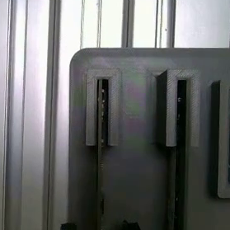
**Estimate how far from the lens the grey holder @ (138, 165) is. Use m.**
About 0.170 m.

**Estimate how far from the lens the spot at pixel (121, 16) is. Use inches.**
7.1 in or so.

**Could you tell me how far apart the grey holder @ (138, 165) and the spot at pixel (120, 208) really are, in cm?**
roughly 2.4 cm

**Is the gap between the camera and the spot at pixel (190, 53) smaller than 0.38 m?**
yes

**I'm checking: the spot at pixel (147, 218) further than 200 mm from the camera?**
no

